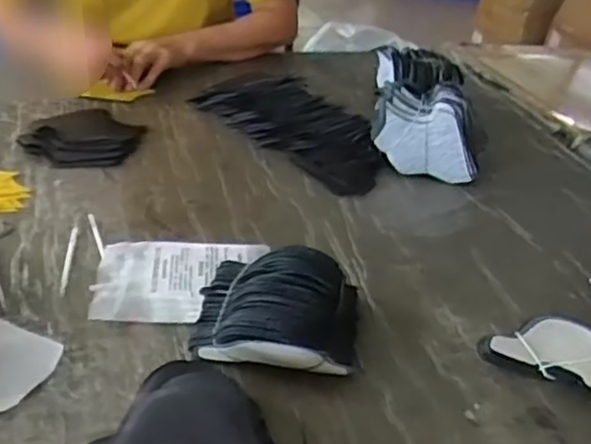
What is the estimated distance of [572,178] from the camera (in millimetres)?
904

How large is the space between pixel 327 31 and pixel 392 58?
2.649 ft

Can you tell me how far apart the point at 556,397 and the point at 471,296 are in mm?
145

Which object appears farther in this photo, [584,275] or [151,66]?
[151,66]

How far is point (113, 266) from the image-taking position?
0.653 m

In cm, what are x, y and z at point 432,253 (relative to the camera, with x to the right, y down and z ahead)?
(15.4, 3.6, 75.0)

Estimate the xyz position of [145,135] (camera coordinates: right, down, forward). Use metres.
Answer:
(-0.204, -0.117, 0.915)

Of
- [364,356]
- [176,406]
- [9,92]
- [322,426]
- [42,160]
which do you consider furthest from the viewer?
[9,92]

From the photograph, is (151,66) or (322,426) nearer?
(322,426)

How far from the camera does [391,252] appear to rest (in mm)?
749

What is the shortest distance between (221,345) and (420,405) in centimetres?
17.7

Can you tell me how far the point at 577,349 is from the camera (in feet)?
2.024

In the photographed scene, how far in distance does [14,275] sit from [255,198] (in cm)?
29.1

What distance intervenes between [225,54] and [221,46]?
0.015m

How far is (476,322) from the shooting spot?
26.07 inches

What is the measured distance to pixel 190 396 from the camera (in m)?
0.485

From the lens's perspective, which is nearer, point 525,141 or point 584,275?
point 584,275

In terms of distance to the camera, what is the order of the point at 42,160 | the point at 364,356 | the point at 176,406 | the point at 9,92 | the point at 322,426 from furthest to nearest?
the point at 9,92 > the point at 42,160 > the point at 364,356 > the point at 322,426 > the point at 176,406

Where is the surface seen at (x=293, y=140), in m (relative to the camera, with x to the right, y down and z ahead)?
(-0.002, -0.110, 0.896)

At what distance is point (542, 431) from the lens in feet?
1.835

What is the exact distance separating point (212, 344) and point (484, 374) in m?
0.246

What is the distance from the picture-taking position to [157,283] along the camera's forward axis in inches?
25.16

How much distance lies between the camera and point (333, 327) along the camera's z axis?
22.67 inches
